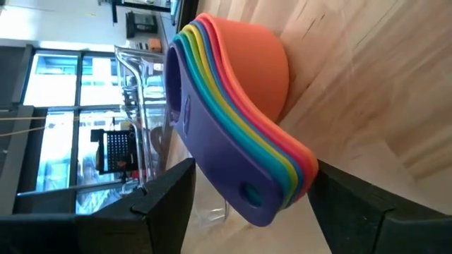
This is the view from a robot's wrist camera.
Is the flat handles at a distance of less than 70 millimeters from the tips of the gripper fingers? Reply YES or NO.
YES
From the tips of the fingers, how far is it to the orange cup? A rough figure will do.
About 54 millimeters
